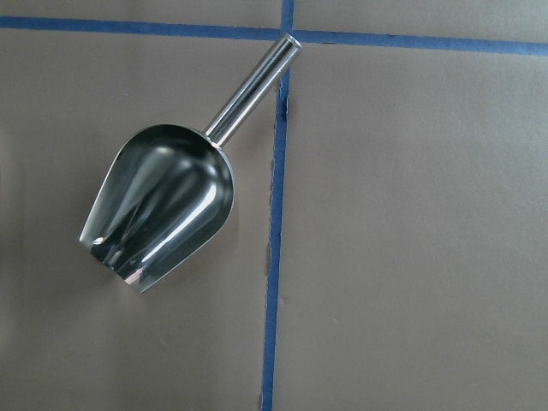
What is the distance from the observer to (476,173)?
0.343 metres

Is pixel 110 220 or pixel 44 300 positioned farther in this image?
pixel 44 300

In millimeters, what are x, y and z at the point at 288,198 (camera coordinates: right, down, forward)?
(12, -5, 343)

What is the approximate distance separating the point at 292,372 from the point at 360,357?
6.2 cm

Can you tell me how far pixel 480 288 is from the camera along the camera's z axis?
1.145ft

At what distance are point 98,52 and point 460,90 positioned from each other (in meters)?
0.310

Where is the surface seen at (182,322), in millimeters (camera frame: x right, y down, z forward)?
(-81, 104, 349)

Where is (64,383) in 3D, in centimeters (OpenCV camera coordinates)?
(-18.8, 16.0, 35.2)

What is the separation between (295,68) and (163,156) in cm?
13.3

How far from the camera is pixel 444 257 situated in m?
0.347

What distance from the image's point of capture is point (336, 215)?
34.4 centimetres

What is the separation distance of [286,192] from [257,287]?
87 mm

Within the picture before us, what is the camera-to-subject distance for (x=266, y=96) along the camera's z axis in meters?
0.337

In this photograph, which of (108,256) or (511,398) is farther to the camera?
(511,398)

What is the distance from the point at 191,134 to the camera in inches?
11.74

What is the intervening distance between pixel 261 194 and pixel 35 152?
19.7cm

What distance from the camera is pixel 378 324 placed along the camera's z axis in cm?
35.0

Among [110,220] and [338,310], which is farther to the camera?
[338,310]

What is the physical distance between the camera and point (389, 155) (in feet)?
1.119

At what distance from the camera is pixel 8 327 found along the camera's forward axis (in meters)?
0.349
